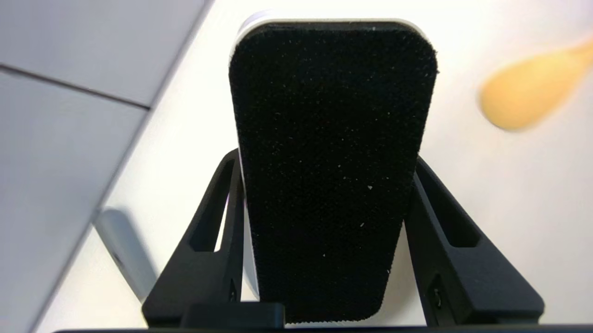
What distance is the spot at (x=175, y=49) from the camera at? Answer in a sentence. Seen from the camera, the spot at (x=175, y=49) lies at a depth of 25.4 centimeters.
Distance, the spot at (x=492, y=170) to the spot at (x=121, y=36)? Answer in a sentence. The spot at (x=492, y=170) and the spot at (x=121, y=36) are 28.4 centimeters apart.
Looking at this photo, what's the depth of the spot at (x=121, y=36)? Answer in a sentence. The camera sees the spot at (x=121, y=36) at a depth of 20.5 centimeters.
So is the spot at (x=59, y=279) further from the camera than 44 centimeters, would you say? No
